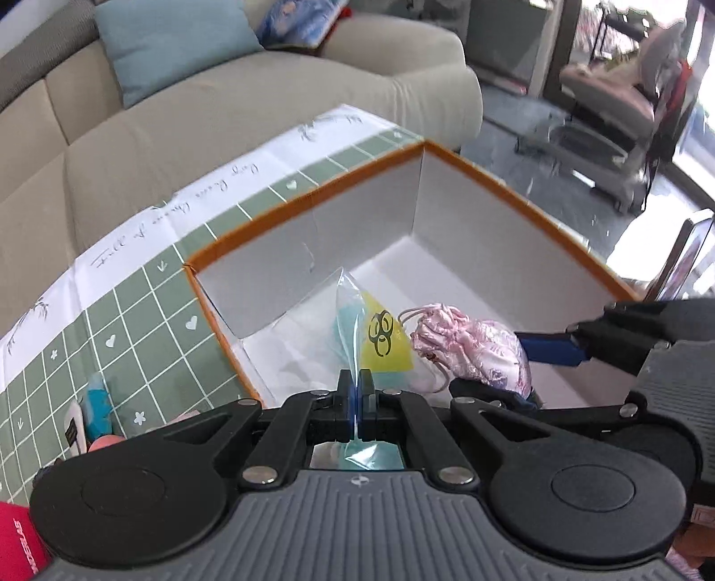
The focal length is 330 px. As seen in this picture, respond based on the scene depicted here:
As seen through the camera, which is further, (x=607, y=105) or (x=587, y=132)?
(x=587, y=132)

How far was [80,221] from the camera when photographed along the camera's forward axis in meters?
0.41

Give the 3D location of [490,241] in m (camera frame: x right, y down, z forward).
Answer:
(0.109, -0.048, 0.259)

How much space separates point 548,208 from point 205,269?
3.609 feet

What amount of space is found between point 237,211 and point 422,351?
305 millimetres

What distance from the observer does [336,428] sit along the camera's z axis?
0.315ft

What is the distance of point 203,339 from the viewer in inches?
11.22

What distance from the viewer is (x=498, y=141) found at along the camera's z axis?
1.17 m

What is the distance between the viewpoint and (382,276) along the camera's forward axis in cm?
31.7

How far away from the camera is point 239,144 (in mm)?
475

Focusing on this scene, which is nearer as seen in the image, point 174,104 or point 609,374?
point 609,374

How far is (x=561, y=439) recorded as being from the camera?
0.06 metres

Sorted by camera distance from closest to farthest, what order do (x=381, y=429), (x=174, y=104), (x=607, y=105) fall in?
1. (x=381, y=429)
2. (x=174, y=104)
3. (x=607, y=105)

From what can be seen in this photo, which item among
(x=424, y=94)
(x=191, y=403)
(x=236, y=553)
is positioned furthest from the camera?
(x=424, y=94)

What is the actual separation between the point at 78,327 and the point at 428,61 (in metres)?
0.90

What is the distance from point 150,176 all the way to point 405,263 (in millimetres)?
434

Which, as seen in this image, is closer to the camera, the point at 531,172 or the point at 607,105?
the point at 607,105

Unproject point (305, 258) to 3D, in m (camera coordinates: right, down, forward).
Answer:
(-0.042, -0.032, 0.260)

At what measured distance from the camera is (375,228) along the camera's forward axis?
296 mm

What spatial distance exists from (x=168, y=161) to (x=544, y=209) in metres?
1.06

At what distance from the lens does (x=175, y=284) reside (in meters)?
0.32

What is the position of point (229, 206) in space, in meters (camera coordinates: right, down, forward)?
(-0.163, -0.115, 0.384)

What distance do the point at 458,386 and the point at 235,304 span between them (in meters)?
0.17
